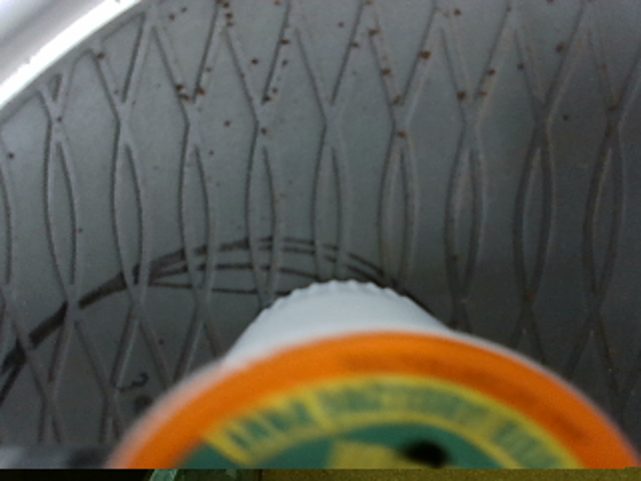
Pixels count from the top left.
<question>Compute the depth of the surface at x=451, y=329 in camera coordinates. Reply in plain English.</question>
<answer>Looks like 93 mm.</answer>
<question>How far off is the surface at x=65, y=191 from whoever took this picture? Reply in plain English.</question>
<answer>Its depth is about 92 mm.</answer>
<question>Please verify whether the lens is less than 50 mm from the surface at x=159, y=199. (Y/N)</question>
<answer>N</answer>
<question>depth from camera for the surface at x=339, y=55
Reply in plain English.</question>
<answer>Approximately 86 mm.</answer>
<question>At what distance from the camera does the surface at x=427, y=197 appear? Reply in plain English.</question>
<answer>Estimated at 89 mm.</answer>
